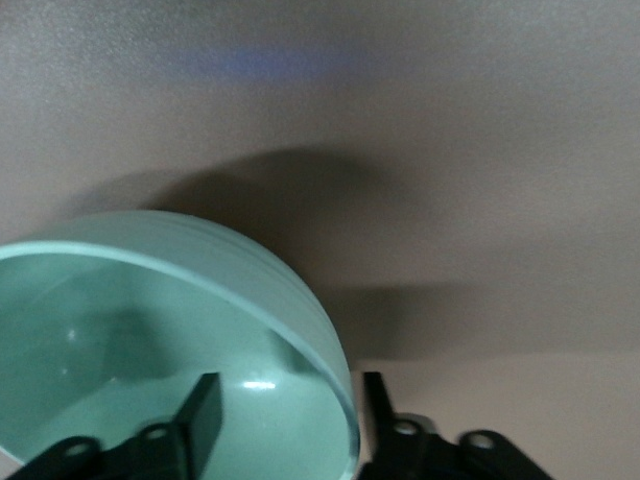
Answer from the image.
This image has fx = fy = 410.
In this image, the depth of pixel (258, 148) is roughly 13 centimeters.
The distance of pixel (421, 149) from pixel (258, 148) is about 5 centimeters.
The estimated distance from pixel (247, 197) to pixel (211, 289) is 5 centimeters.
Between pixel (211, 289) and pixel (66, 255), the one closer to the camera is pixel (211, 289).
